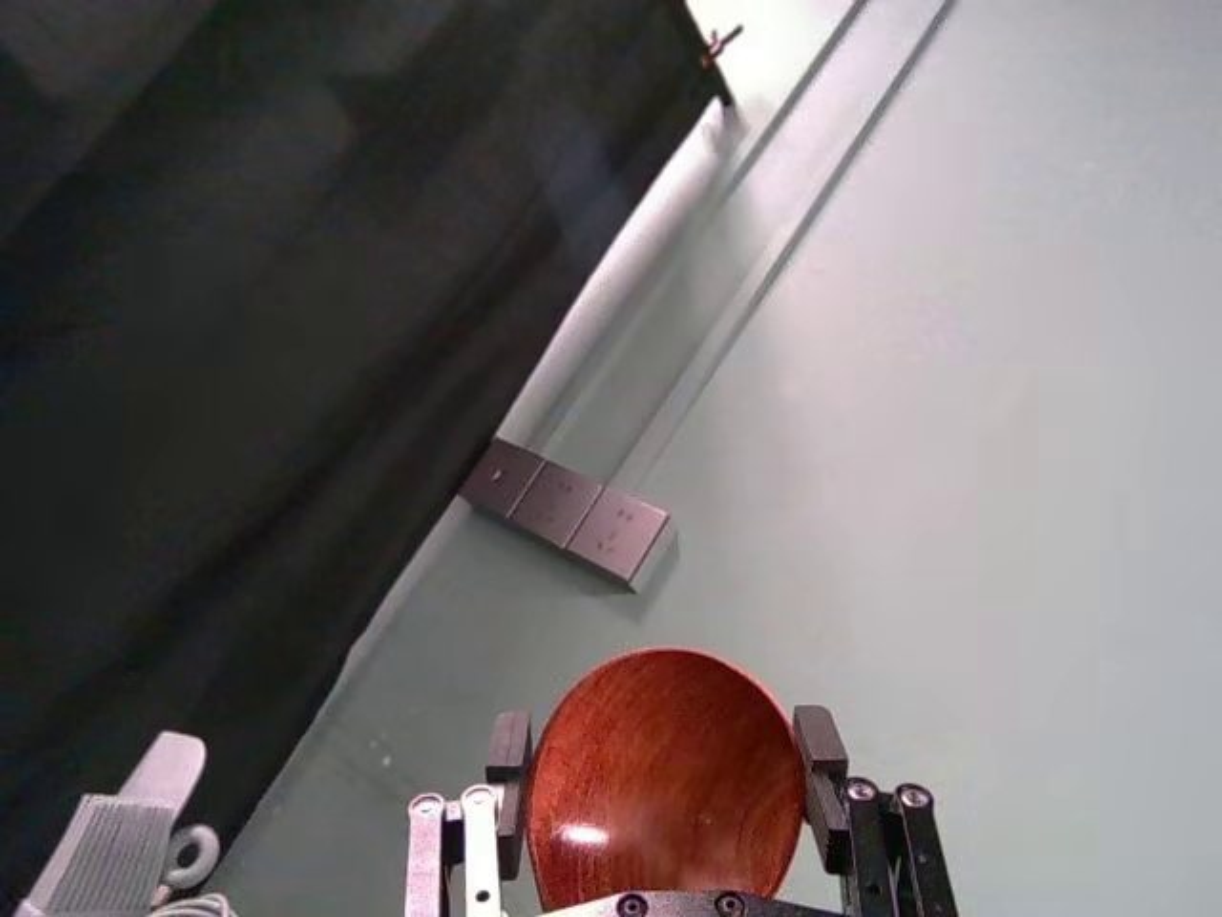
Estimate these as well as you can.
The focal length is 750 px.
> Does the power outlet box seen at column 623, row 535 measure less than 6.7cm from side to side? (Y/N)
N
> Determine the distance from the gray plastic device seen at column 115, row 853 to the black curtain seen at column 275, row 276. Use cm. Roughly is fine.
61cm
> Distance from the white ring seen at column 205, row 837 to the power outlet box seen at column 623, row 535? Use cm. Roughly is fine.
55cm
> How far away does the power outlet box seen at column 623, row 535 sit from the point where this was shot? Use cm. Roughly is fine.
79cm
